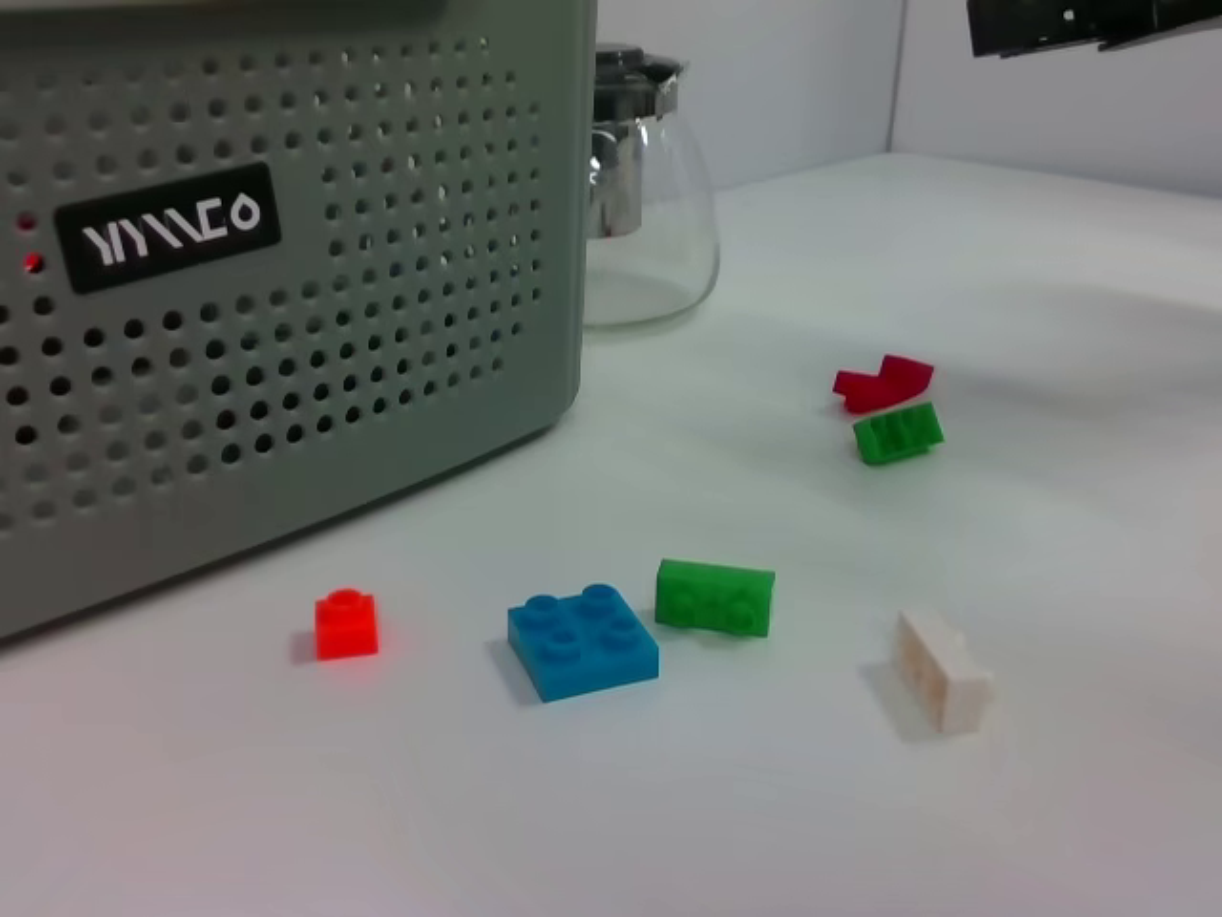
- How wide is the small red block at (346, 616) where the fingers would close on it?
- I'd put it at 1.5 centimetres.
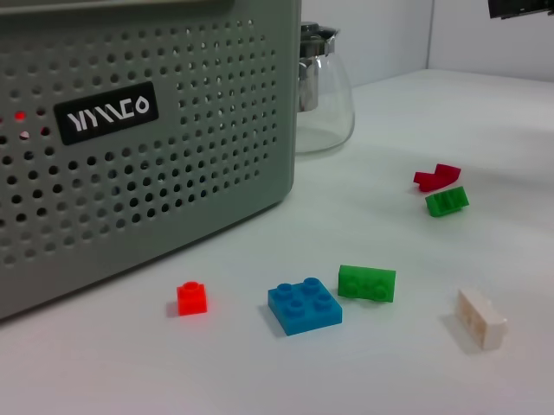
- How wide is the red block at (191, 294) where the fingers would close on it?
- I'd put it at 1.5 centimetres.
